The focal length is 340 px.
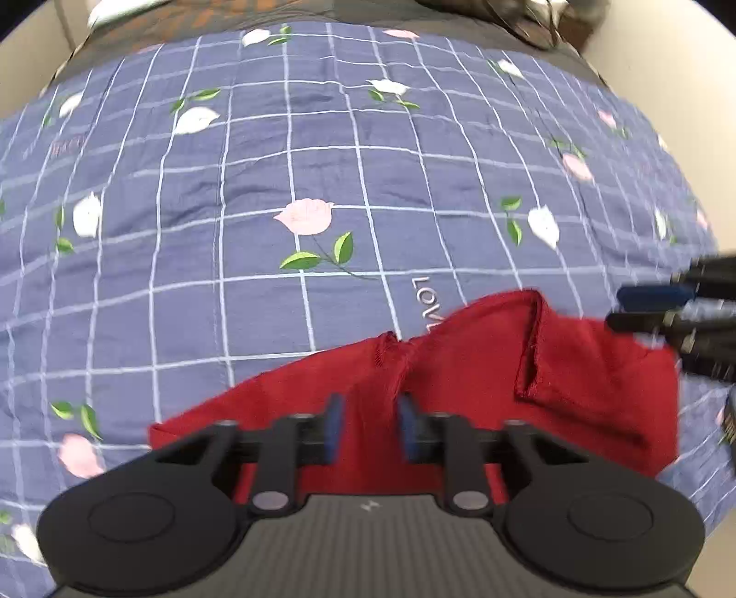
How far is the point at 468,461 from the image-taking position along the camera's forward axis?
2.90 inches

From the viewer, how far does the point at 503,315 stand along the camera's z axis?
0.284 meters

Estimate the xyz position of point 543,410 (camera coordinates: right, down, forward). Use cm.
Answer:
(15.1, 8.0, 26.3)

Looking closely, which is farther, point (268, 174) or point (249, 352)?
point (268, 174)

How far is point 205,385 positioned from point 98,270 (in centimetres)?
18.8

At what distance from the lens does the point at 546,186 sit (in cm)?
36.2

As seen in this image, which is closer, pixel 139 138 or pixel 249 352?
pixel 249 352

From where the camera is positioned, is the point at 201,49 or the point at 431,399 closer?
the point at 431,399

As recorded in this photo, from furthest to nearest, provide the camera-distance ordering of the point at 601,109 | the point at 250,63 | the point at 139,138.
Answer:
the point at 601,109, the point at 250,63, the point at 139,138

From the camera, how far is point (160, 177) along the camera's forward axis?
311 millimetres

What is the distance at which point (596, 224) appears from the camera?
35.9 cm

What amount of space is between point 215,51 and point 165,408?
54.5 cm

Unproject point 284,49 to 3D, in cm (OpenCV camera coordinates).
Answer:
(-13.6, -42.2, 39.6)

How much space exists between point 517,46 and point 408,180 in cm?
61.9

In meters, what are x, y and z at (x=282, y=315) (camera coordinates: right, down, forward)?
(-0.077, -0.003, 0.287)

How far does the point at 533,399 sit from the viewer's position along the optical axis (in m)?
0.261

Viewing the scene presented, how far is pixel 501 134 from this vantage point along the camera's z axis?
0.381 metres

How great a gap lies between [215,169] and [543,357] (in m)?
0.385

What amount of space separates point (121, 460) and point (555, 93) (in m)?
0.810

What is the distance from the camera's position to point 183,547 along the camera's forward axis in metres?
0.041

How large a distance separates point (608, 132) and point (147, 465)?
72.3cm

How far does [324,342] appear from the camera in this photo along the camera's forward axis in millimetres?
283

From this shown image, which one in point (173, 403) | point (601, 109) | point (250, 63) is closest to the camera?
point (173, 403)
